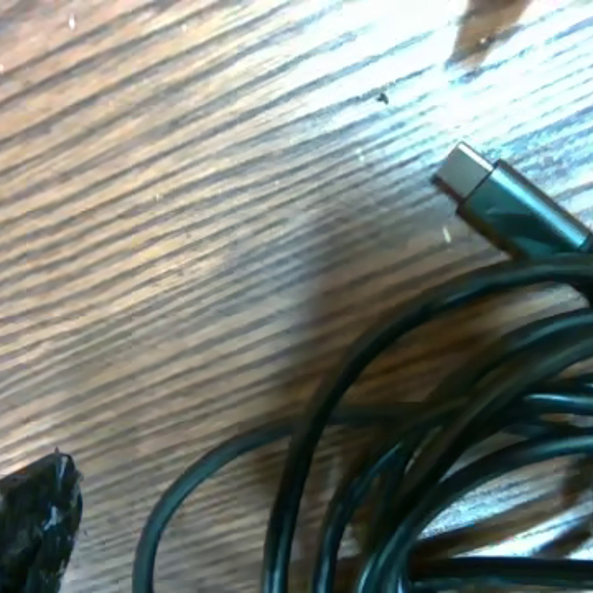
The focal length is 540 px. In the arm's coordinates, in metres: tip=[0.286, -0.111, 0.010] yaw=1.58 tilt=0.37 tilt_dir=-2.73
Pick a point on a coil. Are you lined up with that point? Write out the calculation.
Coil: pixel (557, 414)
Going straight down, the gripper lands at: (349, 458)
Error right in the picture ~ 0.040 m
Error up in the picture ~ 0.010 m
Picture right, in the arm's axes = (cos(yaw), sin(yaw)) = (cos(1.58), sin(1.58)) = (-0.009, 1.000)
Picture up, in the arm's axes = (-sin(yaw), cos(yaw)) = (-1.000, -0.009)
Move = error right * picture right + error up * picture up = 0.040 * (-0.009, 1.000) + 0.010 * (-1.000, -0.009) = (-0.010, 0.040) m
Target = tip + move = (0.286, -0.111) + (-0.010, 0.040) = (0.276, -0.071) m
Length of the move = sqrt((-0.010)**2 + 0.040**2) = 0.041 m
Lined up (within 0.02 m)? 0.041 >= 0.02, so no
